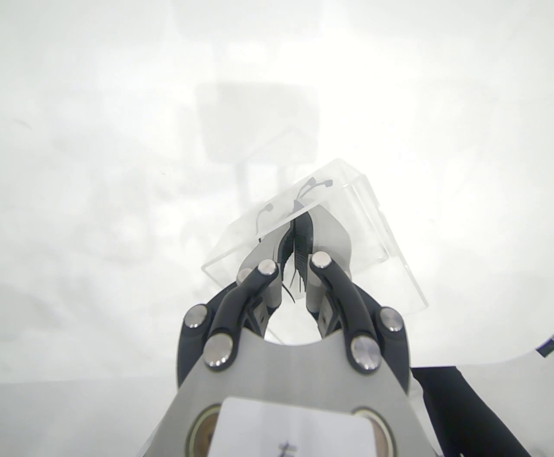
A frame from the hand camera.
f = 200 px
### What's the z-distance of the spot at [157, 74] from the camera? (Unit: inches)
3.9 in

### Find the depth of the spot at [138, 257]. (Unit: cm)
15.3 cm

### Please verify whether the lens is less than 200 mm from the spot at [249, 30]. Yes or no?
Yes

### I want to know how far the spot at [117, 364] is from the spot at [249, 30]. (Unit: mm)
337 mm

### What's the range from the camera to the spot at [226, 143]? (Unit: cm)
11.6 cm

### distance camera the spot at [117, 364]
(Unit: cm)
21.7 cm

